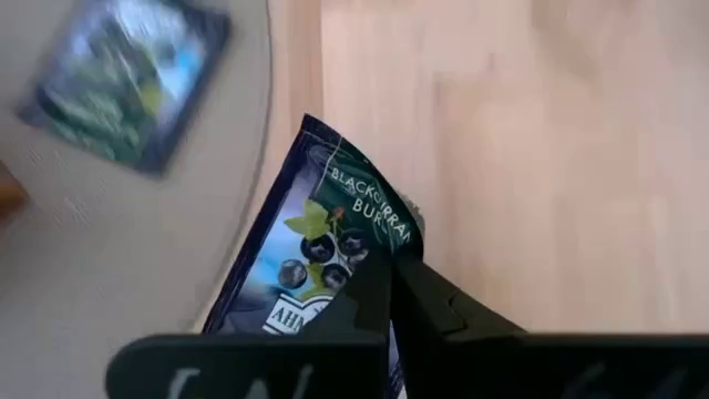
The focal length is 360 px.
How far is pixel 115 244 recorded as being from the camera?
0.141m

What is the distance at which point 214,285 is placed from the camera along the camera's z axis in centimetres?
14.0

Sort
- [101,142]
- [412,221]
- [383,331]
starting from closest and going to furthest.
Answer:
[383,331], [412,221], [101,142]

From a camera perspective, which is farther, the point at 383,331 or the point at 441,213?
the point at 441,213

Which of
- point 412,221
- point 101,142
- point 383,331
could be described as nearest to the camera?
point 383,331

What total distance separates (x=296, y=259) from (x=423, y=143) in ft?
0.239

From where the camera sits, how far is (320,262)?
0.110m

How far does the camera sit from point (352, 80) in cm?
15.1

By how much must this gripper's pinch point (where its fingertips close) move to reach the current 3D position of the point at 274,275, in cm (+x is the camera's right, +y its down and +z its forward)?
(-3.6, 0.4, 0.3)

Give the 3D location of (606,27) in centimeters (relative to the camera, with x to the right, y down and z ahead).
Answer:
(10.8, -7.6, 15.5)

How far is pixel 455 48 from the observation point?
0.502 ft

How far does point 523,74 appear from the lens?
152 mm

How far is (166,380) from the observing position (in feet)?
0.116

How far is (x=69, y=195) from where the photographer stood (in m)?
0.143

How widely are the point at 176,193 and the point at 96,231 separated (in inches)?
1.36

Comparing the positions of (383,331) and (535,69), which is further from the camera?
(535,69)

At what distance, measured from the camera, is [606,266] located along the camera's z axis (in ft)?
0.471

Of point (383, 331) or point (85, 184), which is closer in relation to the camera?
point (383, 331)

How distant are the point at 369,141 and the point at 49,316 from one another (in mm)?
143

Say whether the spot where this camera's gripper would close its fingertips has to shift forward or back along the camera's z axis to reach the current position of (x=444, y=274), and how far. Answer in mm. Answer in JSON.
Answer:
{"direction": "forward", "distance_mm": 33}

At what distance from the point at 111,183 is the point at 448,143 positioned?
13.8 cm

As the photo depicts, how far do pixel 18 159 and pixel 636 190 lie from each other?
0.254m

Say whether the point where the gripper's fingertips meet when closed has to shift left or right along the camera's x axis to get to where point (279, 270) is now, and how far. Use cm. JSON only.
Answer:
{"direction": "left", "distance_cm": 3.4}

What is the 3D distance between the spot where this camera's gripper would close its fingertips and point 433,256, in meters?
0.040

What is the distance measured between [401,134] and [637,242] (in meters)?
0.106

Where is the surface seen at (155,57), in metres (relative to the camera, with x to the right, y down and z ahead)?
(-0.082, -0.059, 0.145)

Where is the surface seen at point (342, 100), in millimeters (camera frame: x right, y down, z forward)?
(-6, -43, 150)
